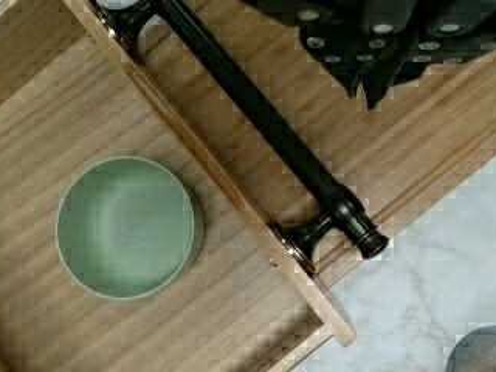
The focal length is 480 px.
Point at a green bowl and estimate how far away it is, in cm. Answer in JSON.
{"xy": [127, 227], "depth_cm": 42.2}
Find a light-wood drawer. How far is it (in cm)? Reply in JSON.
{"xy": [28, 117], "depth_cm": 44.9}
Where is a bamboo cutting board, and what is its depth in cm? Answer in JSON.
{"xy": [431, 140], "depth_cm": 42.7}
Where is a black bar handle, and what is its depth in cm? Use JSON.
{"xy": [261, 123], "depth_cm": 36.9}
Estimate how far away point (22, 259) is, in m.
0.43
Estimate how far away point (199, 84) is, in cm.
44.5
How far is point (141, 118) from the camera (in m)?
0.44
